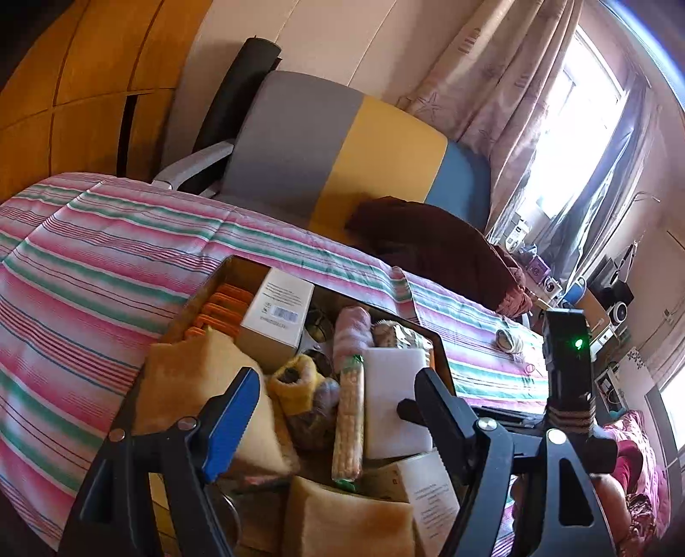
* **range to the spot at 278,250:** 40.1cm
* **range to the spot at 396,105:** 93.4cm
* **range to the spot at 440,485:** 15.5cm
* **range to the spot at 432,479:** 15.7cm
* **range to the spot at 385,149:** 84.7cm
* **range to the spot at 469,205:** 96.7cm
